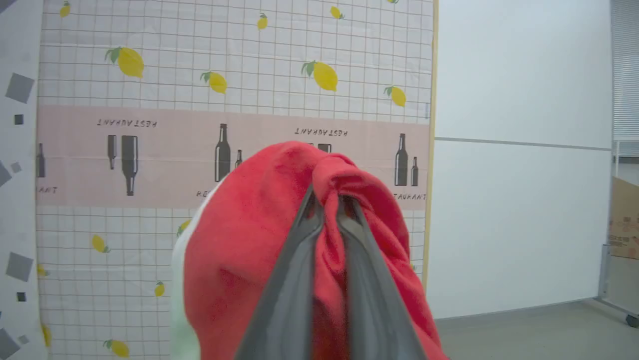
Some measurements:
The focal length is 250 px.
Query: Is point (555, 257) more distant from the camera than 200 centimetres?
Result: nope
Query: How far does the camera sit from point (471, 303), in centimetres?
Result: Close to 103.3 centimetres.
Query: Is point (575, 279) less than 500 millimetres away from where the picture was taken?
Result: nope
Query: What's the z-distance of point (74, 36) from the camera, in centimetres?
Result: 69.3 centimetres.
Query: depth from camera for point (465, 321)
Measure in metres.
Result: It's 1.052 metres away.
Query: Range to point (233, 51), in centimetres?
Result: Maybe 75.3 centimetres.
